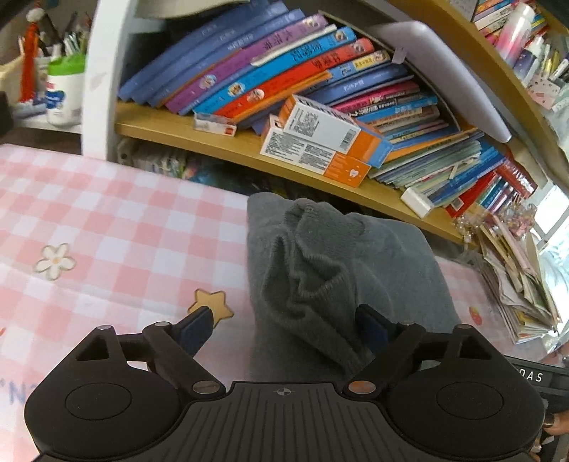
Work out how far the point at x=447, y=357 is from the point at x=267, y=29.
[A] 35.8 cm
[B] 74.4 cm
[A]
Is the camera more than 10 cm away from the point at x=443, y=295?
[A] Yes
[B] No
[A]
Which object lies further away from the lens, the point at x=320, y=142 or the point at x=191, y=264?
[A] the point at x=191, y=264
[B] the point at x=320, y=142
[B]
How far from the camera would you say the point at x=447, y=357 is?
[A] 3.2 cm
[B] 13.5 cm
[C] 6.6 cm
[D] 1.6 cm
[C]
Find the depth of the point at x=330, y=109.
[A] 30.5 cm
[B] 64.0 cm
[A]
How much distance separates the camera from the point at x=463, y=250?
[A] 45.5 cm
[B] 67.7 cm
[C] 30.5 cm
[A]
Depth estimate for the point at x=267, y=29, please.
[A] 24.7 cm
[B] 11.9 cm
[A]
